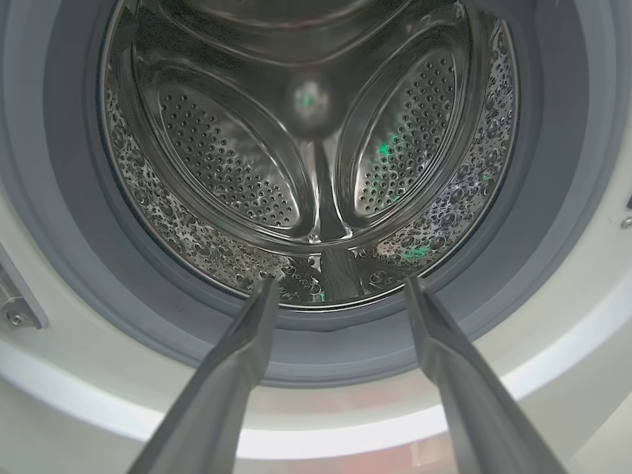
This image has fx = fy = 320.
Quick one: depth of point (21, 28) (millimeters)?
122 mm
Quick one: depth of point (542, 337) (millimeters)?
242 mm
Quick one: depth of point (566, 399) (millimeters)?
266 mm
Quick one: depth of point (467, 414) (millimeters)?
61 mm
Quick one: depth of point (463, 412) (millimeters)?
62 mm
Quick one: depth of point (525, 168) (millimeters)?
193 mm
